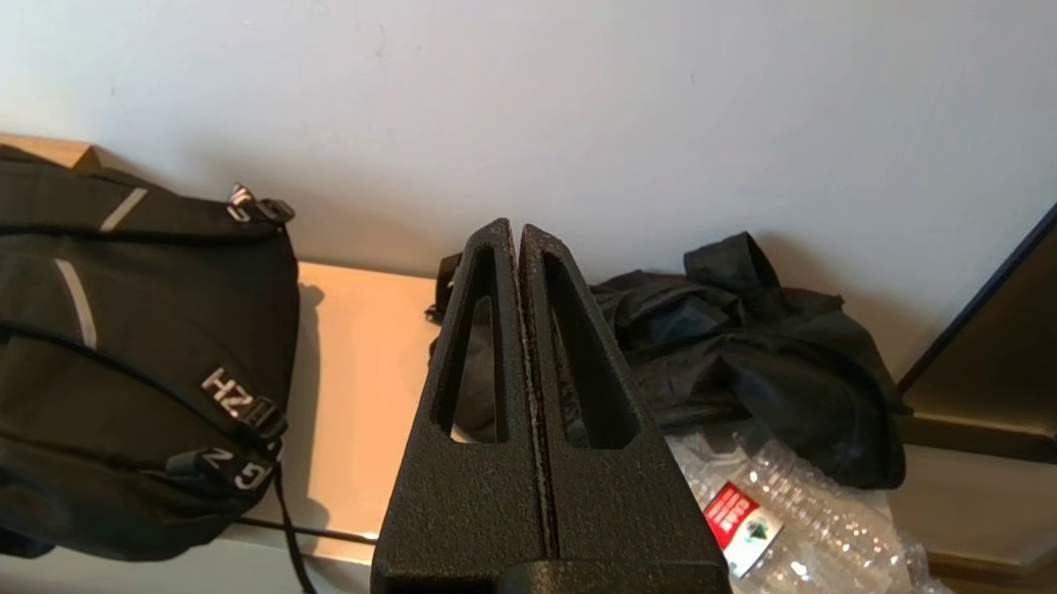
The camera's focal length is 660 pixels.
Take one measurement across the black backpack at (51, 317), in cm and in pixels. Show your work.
Real size ~ 32.9 cm
Endpoints: (44, 551), (56, 165)
Apparent size = sqrt((56 - 44)**2 + (551 - 165)**2) = 386 px
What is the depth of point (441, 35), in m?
0.612
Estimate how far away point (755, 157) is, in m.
0.655
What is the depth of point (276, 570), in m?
0.653
